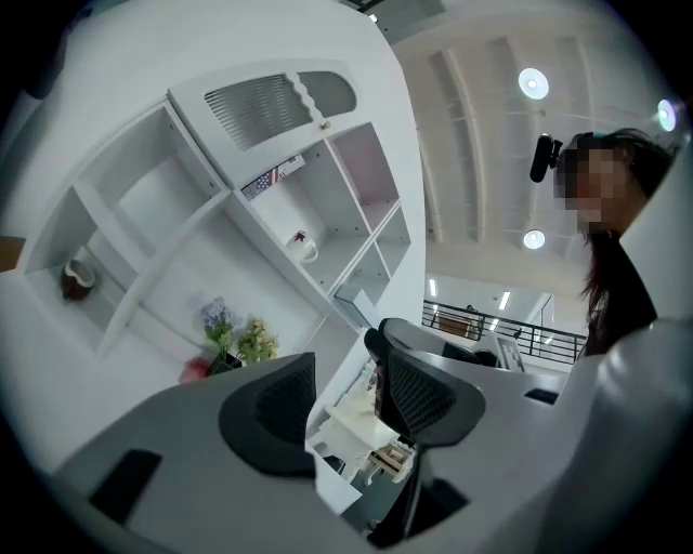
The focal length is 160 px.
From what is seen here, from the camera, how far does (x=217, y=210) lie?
359 millimetres

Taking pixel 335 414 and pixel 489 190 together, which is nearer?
pixel 335 414

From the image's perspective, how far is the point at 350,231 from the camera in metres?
0.723

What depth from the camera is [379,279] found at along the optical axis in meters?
0.880

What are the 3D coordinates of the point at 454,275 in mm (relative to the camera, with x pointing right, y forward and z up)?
(4241, 5890, -37)

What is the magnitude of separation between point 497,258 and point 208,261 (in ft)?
22.735

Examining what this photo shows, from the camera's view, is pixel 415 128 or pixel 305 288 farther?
pixel 415 128

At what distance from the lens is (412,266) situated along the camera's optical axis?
5.515 feet

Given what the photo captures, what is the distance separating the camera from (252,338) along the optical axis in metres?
0.555

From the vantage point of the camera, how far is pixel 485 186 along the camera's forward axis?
141.48 inches

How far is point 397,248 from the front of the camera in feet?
3.237

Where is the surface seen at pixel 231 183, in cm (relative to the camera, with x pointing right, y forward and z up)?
(-25.3, 28.3, 19.8)

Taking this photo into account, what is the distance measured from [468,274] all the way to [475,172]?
3.650 m

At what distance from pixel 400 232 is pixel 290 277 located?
694mm

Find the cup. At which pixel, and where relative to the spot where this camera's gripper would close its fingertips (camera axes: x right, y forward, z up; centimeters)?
(303, 247), offset (-14.6, 38.5, 13.8)

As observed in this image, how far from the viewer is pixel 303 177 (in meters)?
0.607

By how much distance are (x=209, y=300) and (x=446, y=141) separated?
562.6cm

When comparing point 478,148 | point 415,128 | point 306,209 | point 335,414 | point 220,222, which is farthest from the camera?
point 478,148
